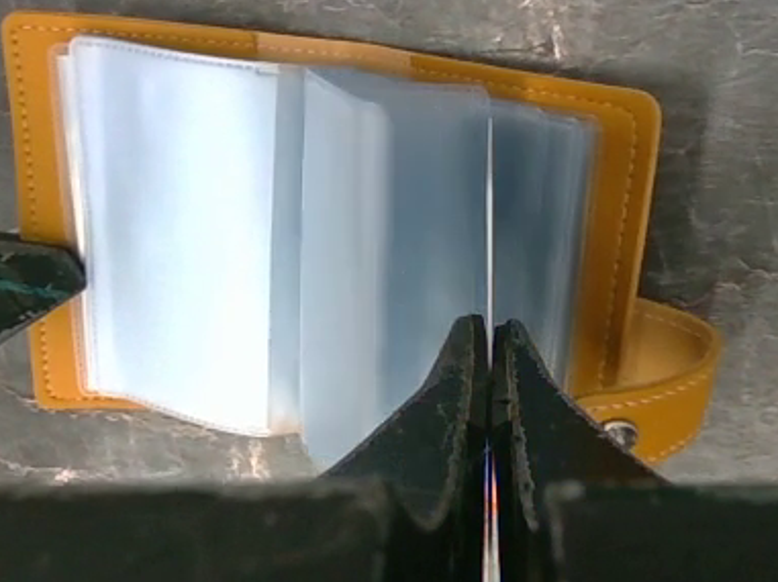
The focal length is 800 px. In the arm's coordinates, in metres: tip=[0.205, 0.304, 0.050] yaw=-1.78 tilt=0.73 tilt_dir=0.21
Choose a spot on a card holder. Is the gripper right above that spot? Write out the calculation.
Card holder: pixel (642, 358)
Going straight down, the gripper lands at: (531, 299)
Error right in the picture ≈ 0.023 m
Error up in the picture ≈ -0.016 m
Picture right, in the arm's axes = (cos(yaw), sin(yaw)) = (cos(-1.78), sin(-1.78)) = (-0.208, -0.978)
Picture up, in the arm's axes = (-sin(yaw), cos(yaw)) = (0.978, -0.208)
Move = error right × picture right + error up × picture up = 0.023 × (-0.208, -0.978) + (-0.016) × (0.978, -0.208) = (-0.020, -0.019) m
Goal = tip + move = (0.205, 0.304) + (-0.020, -0.019) = (0.185, 0.285) m
Distance to move = √((-0.020)² + (-0.019)²) = 0.028 m
Lined up (within 0.02 m)? 0.028 ≥ 0.02, so no
